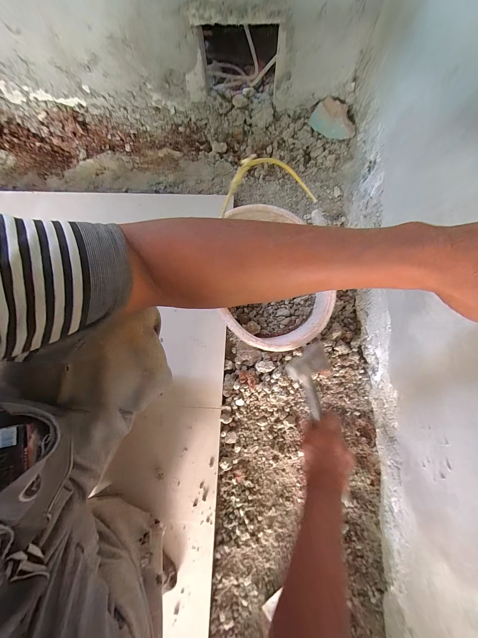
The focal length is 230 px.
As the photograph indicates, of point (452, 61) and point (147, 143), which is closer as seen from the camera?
point (452, 61)

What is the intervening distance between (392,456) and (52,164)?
125.9 cm

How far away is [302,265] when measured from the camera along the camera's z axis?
18.4 cm

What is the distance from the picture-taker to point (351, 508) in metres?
0.500

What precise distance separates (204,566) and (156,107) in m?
1.255

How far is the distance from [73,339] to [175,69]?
84.3 cm

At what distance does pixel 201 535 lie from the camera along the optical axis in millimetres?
484

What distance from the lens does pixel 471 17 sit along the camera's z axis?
0.961 ft

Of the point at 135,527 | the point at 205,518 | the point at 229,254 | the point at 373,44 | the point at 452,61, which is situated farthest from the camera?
the point at 373,44

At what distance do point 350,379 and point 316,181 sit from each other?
60.5 centimetres

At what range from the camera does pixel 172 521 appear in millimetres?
497

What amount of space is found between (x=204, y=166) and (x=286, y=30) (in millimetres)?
377

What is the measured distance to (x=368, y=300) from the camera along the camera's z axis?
53.8 cm

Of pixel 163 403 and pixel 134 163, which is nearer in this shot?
pixel 163 403

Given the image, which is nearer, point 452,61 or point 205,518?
point 452,61

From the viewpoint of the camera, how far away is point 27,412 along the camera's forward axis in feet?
0.632

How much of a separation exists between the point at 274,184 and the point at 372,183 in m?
0.283

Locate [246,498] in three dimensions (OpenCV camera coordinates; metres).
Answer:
(0.016, 0.403, 0.517)

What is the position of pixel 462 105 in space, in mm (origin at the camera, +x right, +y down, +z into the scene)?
(303, -289, 311)

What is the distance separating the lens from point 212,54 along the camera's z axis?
99.0cm

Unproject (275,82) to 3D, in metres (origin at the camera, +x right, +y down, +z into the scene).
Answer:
(0.111, -0.711, 0.691)

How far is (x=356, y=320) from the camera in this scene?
567mm

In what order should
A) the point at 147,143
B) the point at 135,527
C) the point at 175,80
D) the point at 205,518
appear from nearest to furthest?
the point at 135,527, the point at 205,518, the point at 175,80, the point at 147,143
